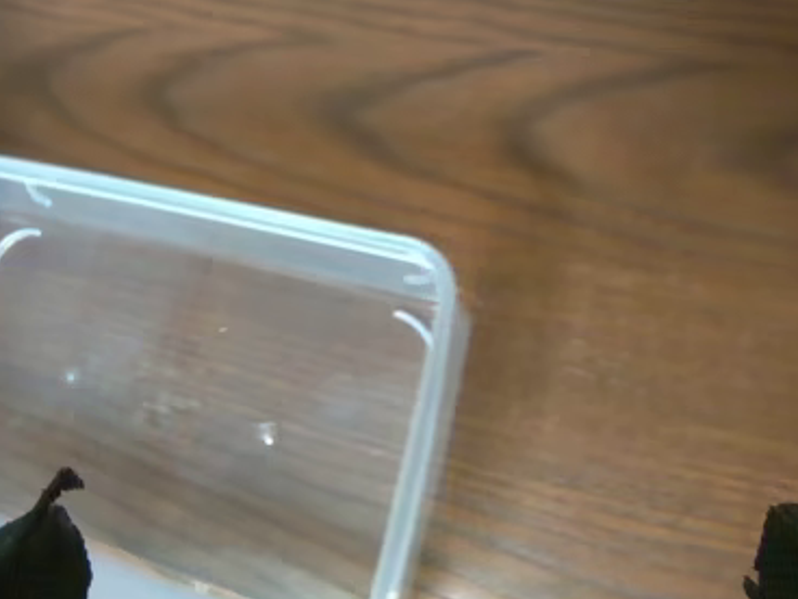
> What's the remaining forward stroke to the container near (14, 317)?
28.1 cm
> How far should you strafe to line up with the container?
22.7 cm left
